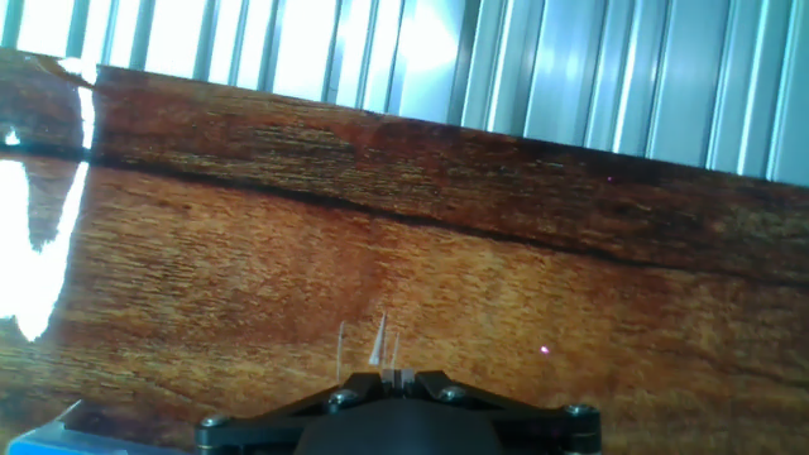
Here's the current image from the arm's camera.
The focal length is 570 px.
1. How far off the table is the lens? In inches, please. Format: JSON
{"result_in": 14.1}
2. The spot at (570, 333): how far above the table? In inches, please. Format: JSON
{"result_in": 0.0}
